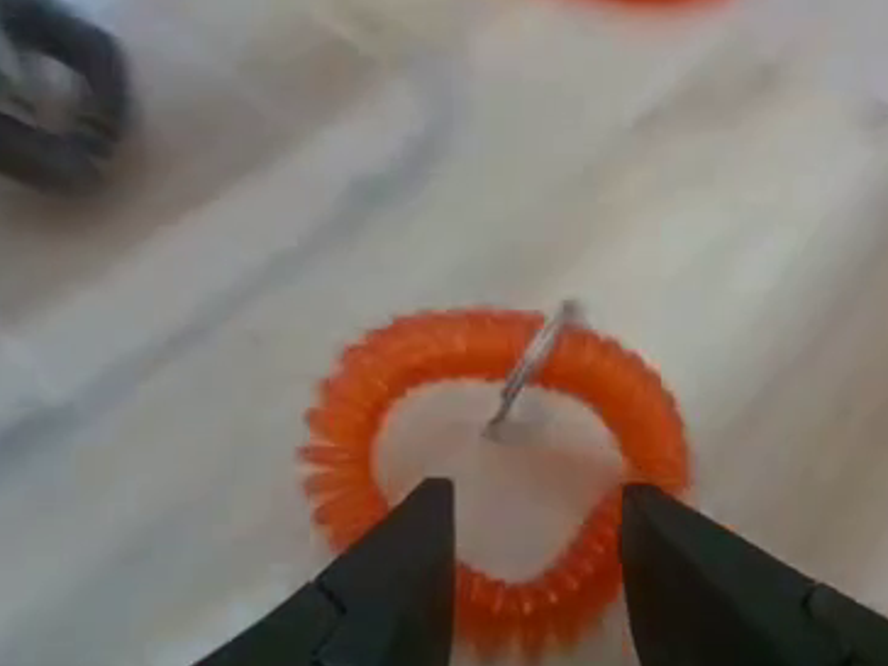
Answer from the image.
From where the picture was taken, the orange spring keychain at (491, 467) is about 0.116 m away.
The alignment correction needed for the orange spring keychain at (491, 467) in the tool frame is 0.007 m to the left and 0.004 m up.
